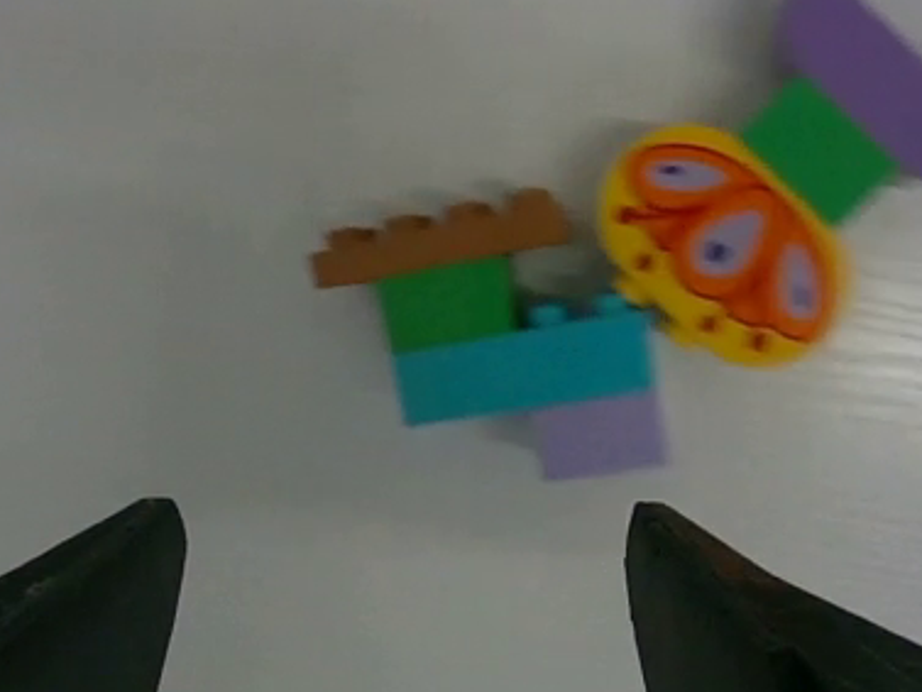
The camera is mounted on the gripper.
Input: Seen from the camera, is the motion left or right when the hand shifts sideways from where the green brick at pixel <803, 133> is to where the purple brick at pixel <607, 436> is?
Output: left
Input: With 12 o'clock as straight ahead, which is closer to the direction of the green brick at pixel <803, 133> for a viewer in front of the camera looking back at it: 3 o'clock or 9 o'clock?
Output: 9 o'clock
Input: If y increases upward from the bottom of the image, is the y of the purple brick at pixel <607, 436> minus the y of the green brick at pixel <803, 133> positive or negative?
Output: negative
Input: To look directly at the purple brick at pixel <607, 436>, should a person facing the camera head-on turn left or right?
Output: left
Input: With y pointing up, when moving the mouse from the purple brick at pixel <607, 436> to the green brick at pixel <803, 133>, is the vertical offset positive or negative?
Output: positive
